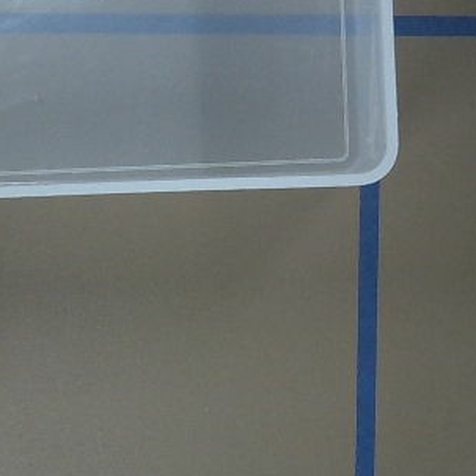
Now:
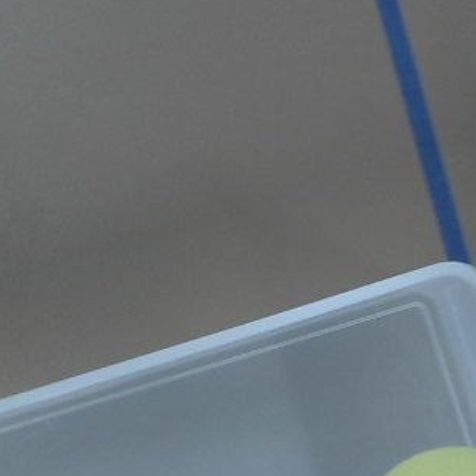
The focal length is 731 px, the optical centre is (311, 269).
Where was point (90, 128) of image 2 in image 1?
out of view
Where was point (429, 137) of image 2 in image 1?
out of view
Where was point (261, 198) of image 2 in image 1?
out of view
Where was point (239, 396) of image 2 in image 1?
out of view
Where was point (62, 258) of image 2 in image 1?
out of view
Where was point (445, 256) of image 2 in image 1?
out of view
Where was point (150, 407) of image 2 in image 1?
out of view
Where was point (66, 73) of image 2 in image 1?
out of view
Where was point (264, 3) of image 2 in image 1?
out of view
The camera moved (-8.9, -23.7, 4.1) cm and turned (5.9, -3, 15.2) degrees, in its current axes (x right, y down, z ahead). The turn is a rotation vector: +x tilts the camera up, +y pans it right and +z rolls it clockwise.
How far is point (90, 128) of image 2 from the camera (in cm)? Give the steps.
In image 1: out of view, so can't triangulate
Estimated depth ≈ 35.9 cm
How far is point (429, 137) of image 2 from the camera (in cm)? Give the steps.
In image 1: out of view, so can't triangulate
Estimated depth ≈ 34.7 cm
